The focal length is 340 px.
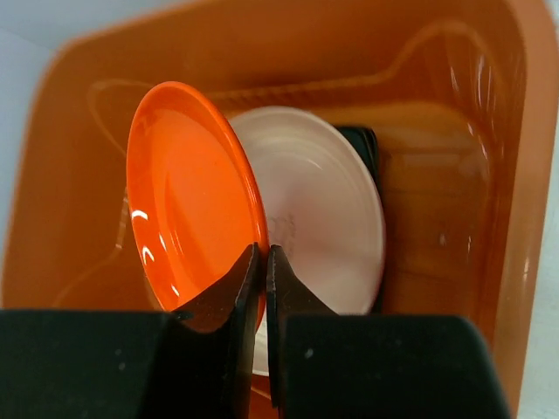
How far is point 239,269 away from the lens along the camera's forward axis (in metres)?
0.112

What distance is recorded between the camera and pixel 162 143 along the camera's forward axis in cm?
20.9

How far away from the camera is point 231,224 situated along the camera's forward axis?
177 millimetres

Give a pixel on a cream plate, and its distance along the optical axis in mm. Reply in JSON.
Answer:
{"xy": [332, 209], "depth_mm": 230}

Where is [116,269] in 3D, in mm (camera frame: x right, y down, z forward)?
(-184, 61, 383)

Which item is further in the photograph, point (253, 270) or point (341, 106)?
point (341, 106)

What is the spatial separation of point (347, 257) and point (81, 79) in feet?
0.943

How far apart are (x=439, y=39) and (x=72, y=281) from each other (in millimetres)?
375

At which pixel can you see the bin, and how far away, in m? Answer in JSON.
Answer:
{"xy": [515, 175], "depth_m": 0.107}

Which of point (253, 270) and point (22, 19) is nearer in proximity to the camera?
point (253, 270)

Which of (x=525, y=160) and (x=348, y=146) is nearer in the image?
(x=525, y=160)

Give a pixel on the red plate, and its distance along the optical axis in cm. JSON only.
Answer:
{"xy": [188, 191], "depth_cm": 20.5}

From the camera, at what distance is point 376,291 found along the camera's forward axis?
8.23 inches

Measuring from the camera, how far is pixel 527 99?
0.107m

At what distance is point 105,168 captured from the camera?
36.6 cm

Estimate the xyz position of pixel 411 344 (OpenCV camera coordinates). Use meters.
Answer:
(0.012, 0.012, 0.032)

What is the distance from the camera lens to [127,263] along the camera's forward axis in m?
0.393

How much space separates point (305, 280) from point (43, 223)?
0.261 meters

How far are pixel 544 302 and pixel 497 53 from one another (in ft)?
0.573

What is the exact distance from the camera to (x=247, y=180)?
0.445ft
